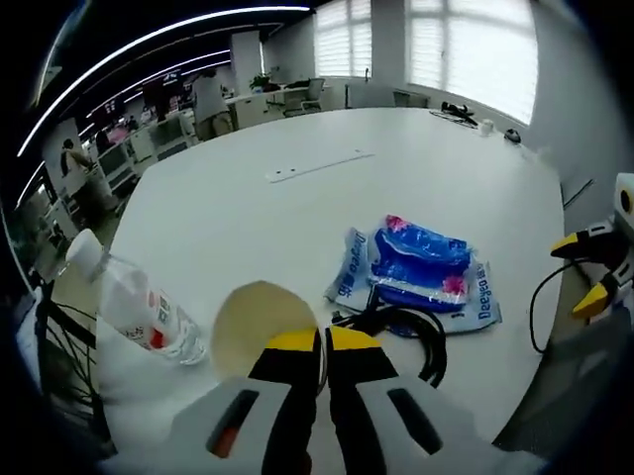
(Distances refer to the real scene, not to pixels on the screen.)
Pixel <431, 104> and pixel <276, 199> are 278 cm apart.
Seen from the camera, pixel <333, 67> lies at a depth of 318 cm.
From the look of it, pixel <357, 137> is 64 cm from the camera.
